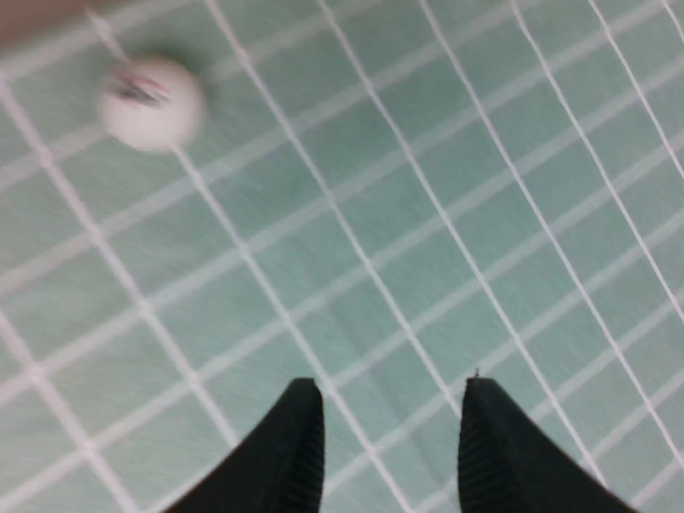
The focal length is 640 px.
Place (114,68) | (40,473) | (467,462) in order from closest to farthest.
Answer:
1. (467,462)
2. (40,473)
3. (114,68)

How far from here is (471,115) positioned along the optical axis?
0.348 m

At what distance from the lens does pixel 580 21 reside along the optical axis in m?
0.374

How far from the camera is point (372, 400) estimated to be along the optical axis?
315 mm

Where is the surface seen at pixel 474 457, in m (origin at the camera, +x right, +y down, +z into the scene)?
(0.022, 0.034, 0.106)

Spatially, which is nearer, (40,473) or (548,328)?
(40,473)

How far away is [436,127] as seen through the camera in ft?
1.123

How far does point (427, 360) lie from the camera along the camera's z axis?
32.5cm

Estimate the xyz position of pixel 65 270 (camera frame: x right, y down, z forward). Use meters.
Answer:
(-0.120, 0.006, 0.290)

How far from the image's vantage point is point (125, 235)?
0.298m

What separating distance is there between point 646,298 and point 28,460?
0.323 m

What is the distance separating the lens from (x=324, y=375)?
0.311 m

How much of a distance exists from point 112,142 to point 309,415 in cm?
23.8

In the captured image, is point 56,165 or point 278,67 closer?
point 56,165

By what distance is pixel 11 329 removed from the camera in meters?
0.282

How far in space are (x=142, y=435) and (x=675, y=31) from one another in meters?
0.379

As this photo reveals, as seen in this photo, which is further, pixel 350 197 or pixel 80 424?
pixel 350 197

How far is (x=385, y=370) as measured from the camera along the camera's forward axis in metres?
0.319

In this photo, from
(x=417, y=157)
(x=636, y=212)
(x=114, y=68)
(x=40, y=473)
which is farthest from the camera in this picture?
(x=636, y=212)

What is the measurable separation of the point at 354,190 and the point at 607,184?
15.1 cm

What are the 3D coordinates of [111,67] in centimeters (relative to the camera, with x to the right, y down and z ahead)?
(-10.6, -8.8, 30.8)

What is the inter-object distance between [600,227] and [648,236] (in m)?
0.033

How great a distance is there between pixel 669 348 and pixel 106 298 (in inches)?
11.93
